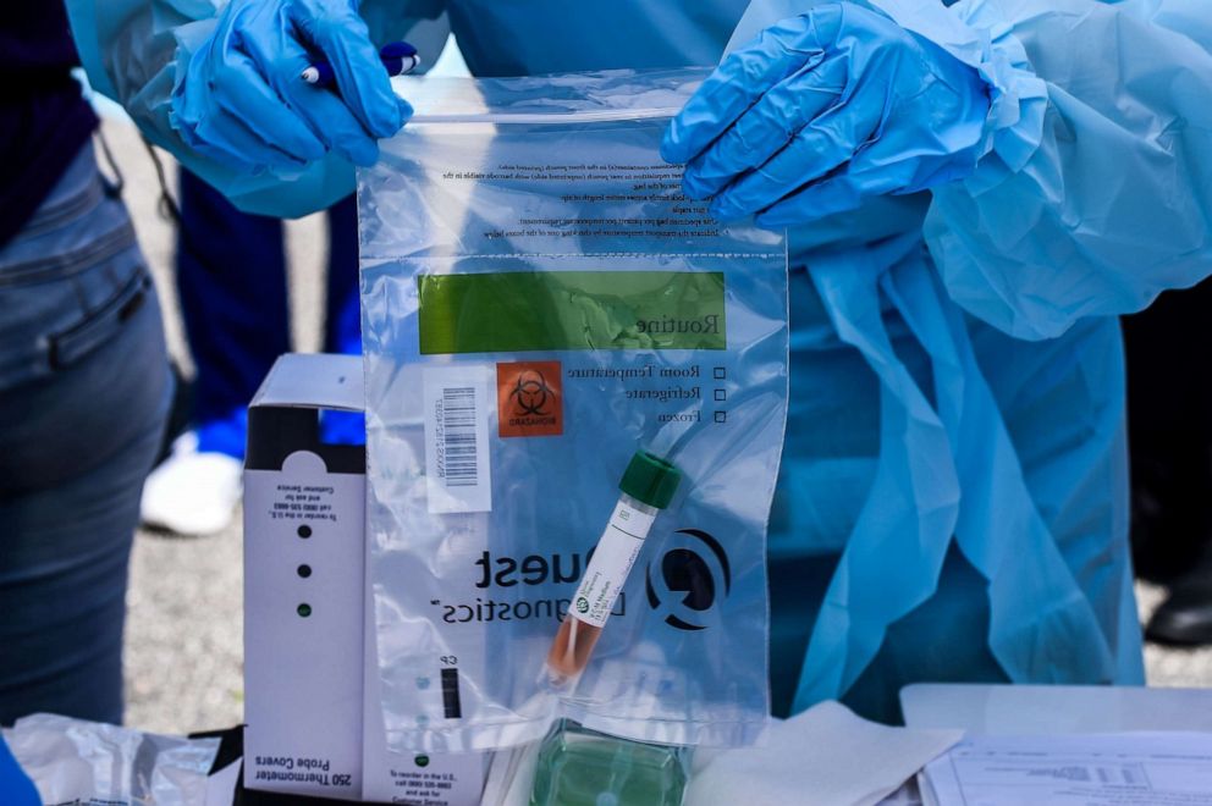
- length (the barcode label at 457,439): 0.064 m.
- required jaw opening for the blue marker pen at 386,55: 0.012 m.
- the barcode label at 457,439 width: 0.028 m.
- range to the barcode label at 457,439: 0.840 m.
